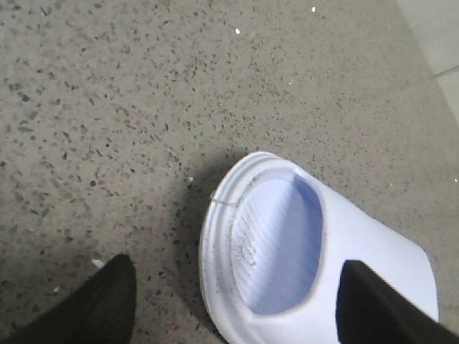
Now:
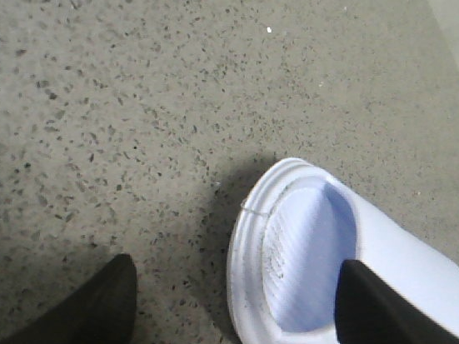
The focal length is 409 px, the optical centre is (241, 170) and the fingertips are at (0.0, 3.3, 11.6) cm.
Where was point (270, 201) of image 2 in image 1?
[238, 192]
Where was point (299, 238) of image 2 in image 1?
[270, 228]
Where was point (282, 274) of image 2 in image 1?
[254, 262]
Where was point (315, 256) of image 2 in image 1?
[287, 245]
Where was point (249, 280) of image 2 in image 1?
[219, 266]
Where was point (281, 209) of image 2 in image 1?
[250, 200]
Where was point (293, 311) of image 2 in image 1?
[265, 296]
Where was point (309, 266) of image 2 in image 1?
[281, 254]
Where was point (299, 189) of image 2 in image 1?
[268, 181]
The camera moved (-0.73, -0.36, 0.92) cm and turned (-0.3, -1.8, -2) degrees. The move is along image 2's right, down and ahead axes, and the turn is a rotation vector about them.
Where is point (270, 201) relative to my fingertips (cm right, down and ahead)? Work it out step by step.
Match in image 1: (238, 192)
Lens distortion: small
Corrected for the turn = (238, 192) rotated by (0.3, 1.8, 2) degrees = (250, 190)
Parallax in x = 250 − 270 = -20 px
Pixels from centre = 250 − 241 = 9 px
Depth = (focal length × move right − pixels from centre × move ahead) / parallax = (409 × (-0.73) − 9 × 0.92) / (-20) = (-298.57 − 8.28) / (-20) = -306.85 / (-20) = 15.3 cm
Right of the camera = (x − centre x) × depth / focal length = (270 − 241) × 15.3 / 409 = 1.1 cm
Down from the camera = (y − centre y) × depth / focal length = (201 − 170) × 15.3 / 409 = 1.2 cm
Offset = (right, down, depth) − fingertips = (1.1, 1.2, 15.3) − (0.0, 3.3, 11.6) = (1.1, -2.1, 3.7) cm
Would the fingertips close on that exact spot? no
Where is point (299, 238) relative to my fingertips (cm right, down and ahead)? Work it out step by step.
Match in image 1: (270, 228)
Lens distortion: small
Corrected for the turn = (270, 228) rotated by (0.3, 1.8, 2) degrees = (281, 227)
Parallax in x = 281 − 299 = -18 px
Pixels from centre = 281 − 241 = 40 px
Depth = (focal length × move right − pixels from centre × move ahead) / parallax = (409 × (-0.73) − 40 × 0.92) / (-18) = (-298.57 − 36.8) / (-18) = -335.37 / (-18) = 18.6 cm
Right of the camera = (x − centre x) × depth / focal length = (299 − 241) × 18.6 / 409 = 2.6 cm
Down from the camera = (y − centre y) × depth / focal length = (238 − 170) × 18.6 / 409 = 3.1 cm
Offset = (right, down, depth) − fingertips = (2.6, 3.1, 18.6) − (0.0, 3.3, 11.6) = (2.6, -0.2, 7.0) cm
Would the fingertips close on that exact spot? no
